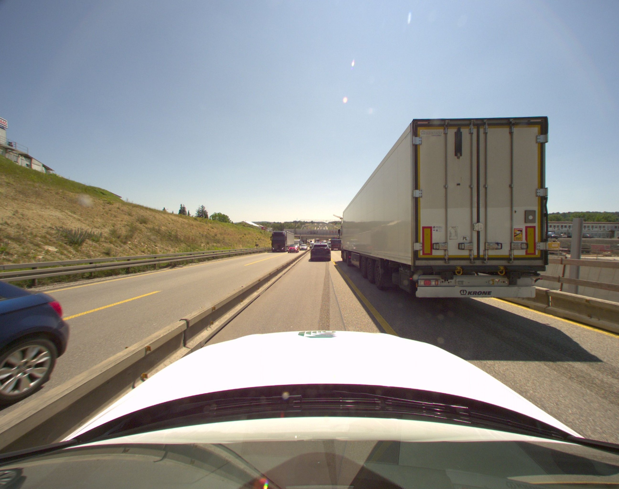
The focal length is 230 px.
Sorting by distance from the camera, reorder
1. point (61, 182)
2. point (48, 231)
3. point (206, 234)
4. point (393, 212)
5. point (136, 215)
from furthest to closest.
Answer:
point (206, 234)
point (136, 215)
point (61, 182)
point (48, 231)
point (393, 212)

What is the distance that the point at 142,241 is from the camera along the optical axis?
2034cm

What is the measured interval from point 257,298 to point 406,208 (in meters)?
4.54

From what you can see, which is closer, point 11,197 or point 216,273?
point 216,273

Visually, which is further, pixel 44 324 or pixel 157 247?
pixel 157 247

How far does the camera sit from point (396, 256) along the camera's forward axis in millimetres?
5514

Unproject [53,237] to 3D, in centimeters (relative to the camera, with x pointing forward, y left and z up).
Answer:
(1384, 1556, 32)

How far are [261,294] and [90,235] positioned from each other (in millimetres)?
16869

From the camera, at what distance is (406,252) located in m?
5.00

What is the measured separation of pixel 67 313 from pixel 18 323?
43cm

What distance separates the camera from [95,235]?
16272 millimetres

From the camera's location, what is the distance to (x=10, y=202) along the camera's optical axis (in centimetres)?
1418

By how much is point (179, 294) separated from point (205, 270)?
7.08m

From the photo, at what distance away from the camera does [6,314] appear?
7.23 ft

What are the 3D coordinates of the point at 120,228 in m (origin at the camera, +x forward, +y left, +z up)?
(20.00, 16.67, 1.24)

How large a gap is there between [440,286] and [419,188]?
6.02ft

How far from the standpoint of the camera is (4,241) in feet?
37.6

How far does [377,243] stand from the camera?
7.46 metres

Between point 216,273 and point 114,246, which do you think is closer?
point 216,273

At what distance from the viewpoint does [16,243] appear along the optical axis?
1163 cm

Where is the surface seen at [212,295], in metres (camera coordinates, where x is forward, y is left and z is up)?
(6.92, 3.04, -1.55)

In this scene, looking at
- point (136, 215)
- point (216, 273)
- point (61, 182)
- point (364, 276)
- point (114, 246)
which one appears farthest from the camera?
point (136, 215)

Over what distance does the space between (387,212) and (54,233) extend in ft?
64.4
